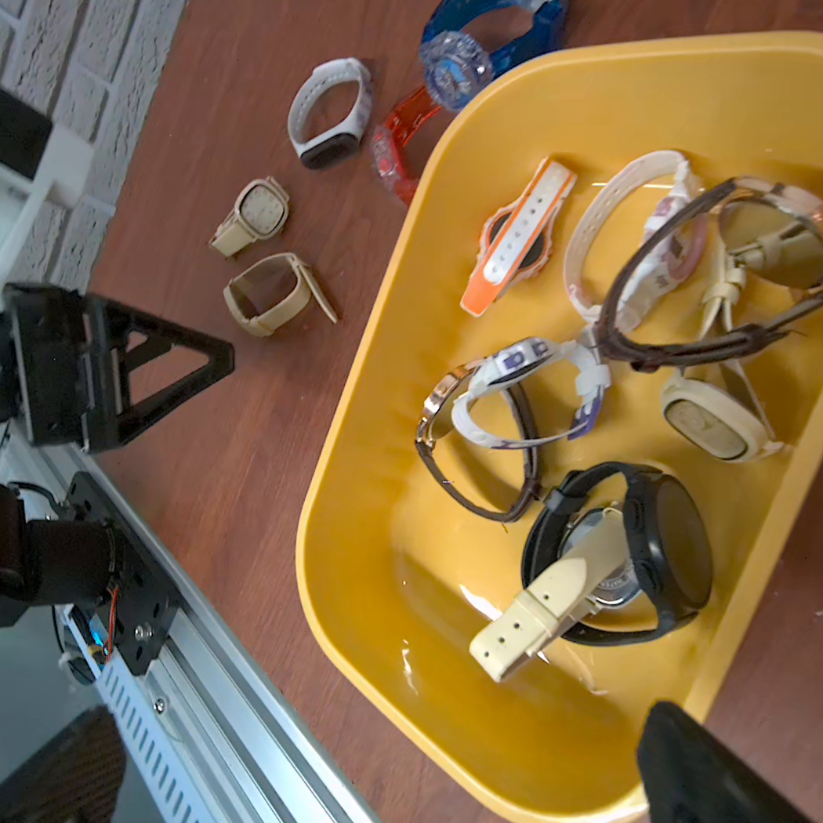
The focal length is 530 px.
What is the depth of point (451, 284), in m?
0.257
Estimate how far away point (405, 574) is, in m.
0.276
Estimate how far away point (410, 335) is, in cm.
25.1
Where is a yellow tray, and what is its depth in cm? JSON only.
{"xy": [803, 110], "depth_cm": 16.5}
